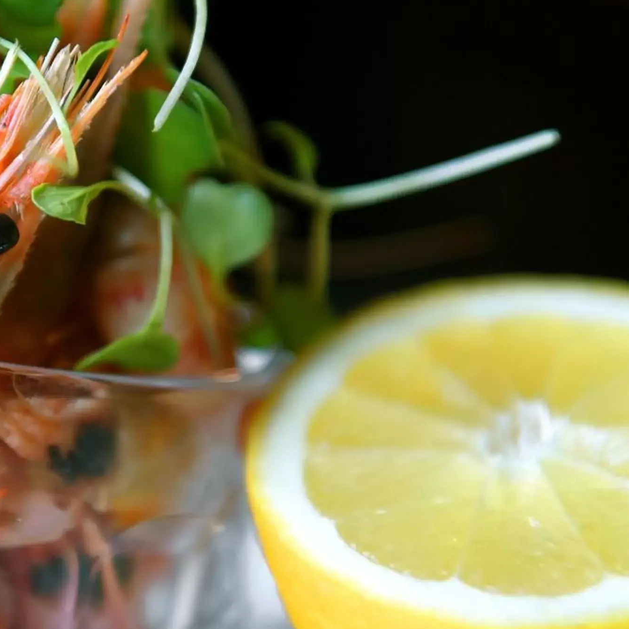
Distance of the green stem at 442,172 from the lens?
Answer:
Approx. 9.4 in
